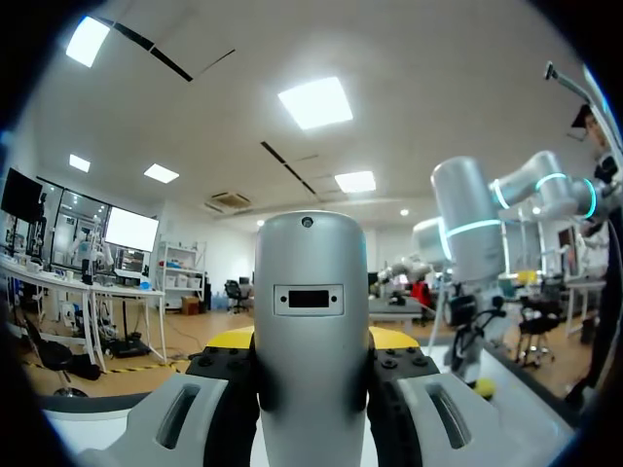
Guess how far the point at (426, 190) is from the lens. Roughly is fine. 343 centimeters
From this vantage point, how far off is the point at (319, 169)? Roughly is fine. 309 centimeters
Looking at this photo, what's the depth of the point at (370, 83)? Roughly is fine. 146 centimeters
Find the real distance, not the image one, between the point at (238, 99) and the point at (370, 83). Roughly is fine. 131 centimeters
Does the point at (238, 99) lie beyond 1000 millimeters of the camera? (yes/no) yes
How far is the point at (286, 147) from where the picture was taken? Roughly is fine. 253 centimeters
